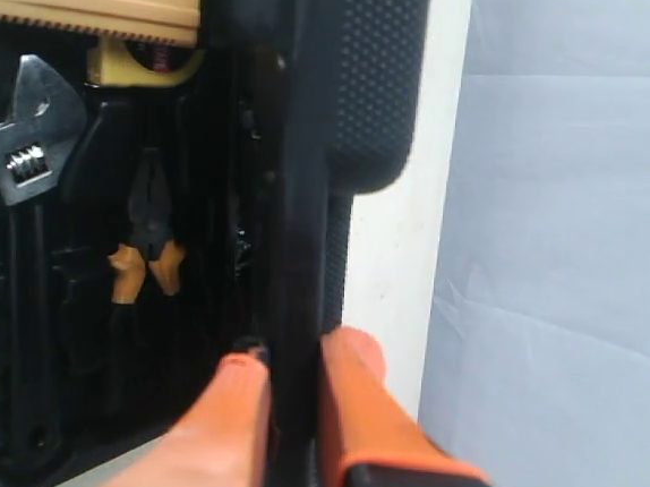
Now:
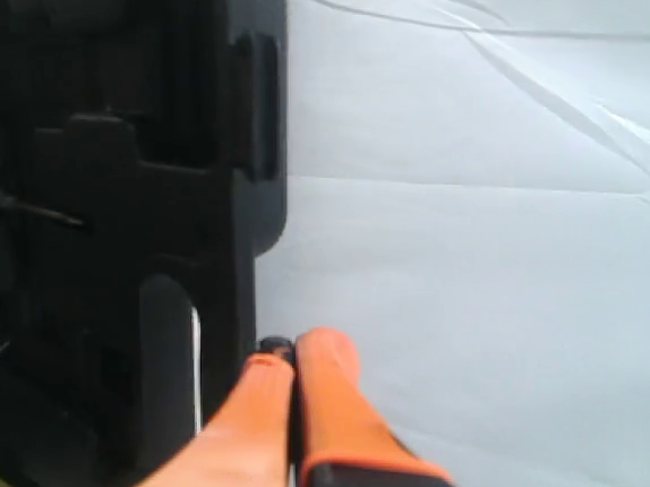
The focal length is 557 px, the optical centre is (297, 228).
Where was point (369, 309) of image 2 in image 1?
[576, 230]
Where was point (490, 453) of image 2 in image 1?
out of view
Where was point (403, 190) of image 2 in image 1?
[633, 100]
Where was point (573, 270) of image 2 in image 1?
out of view
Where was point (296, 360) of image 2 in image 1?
on the gripper
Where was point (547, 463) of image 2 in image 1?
out of view
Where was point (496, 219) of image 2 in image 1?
out of view
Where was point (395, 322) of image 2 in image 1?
[607, 245]
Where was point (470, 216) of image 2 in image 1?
out of view
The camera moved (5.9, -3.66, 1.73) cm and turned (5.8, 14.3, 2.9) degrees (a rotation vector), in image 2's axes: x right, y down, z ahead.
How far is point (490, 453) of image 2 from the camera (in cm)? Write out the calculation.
Match in image 1: out of view, so can't triangulate
Depth ≈ 56.6 cm
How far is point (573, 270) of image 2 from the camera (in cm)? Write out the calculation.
Match in image 1: out of view, so can't triangulate
Depth ≈ 51.9 cm
